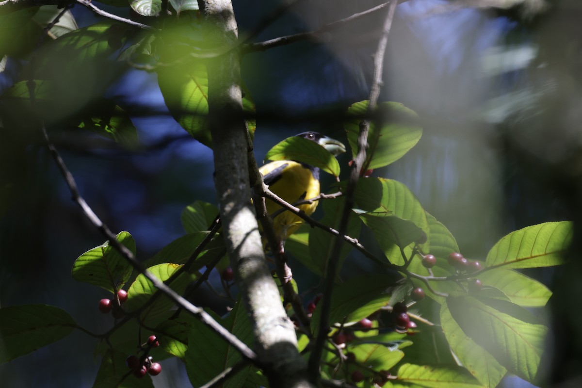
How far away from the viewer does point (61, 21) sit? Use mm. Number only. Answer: 782
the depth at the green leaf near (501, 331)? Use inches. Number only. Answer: 23.8
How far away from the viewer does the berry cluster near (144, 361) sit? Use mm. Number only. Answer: 641
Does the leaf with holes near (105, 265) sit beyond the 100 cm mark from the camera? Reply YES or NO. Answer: NO
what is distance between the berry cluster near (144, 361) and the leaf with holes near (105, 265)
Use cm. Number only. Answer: 9.7
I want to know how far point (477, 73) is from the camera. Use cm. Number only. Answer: 87.4
